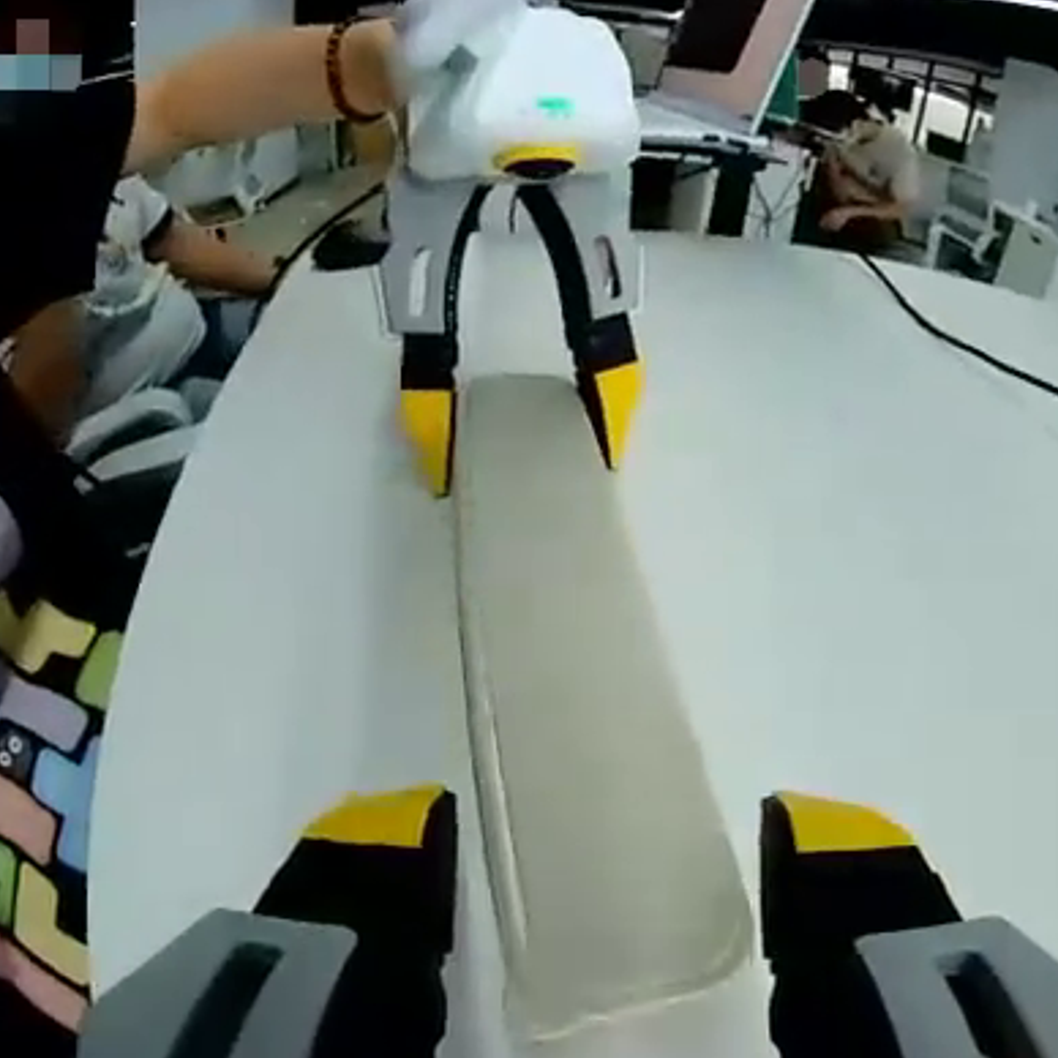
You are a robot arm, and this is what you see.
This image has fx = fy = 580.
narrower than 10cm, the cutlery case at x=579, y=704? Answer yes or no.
yes
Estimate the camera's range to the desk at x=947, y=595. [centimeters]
around 22.9cm
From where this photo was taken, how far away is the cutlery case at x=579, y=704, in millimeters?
around 136mm
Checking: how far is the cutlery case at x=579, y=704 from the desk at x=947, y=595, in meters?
around 0.186m
